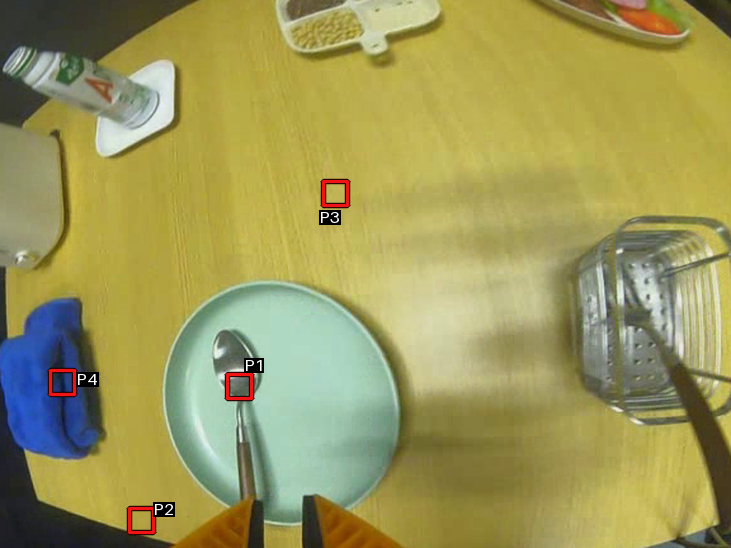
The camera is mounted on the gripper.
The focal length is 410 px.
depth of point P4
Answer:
Looks like 31.9 centimeters.
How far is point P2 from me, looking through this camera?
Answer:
Maybe 31.5 centimeters.
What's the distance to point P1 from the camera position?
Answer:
Around 29.6 centimeters.
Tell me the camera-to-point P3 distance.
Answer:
Point P3 sits about 31.8 centimeters away.
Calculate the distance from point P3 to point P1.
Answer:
Best guess: 19.0 centimeters.
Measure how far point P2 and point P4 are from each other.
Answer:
My estimate is 20.0 centimeters.
